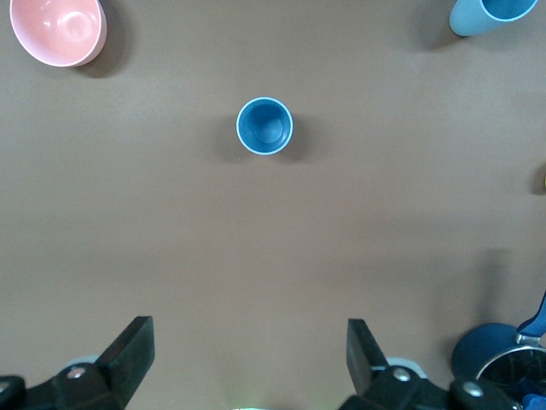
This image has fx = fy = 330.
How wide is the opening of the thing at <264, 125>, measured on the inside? 7.2cm.
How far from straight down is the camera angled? 12°.
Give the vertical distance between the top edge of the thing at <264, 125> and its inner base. 10.2cm.
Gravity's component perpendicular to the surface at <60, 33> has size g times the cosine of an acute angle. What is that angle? 12°.
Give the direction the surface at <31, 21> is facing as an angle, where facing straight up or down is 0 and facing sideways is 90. 55°.
